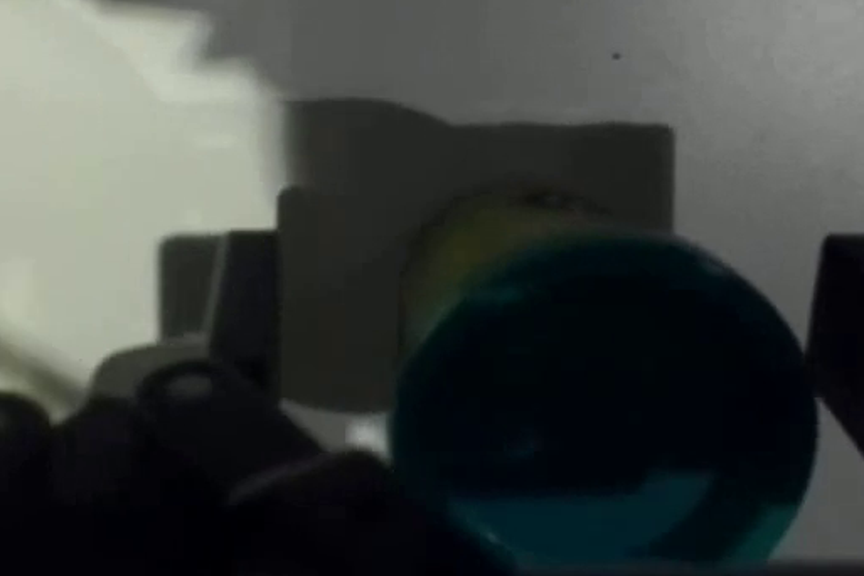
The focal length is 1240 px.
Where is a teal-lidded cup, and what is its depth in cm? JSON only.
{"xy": [605, 401], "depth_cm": 15.1}
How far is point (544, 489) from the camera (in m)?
0.152
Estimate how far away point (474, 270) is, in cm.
15.6
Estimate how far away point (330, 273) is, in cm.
19.8
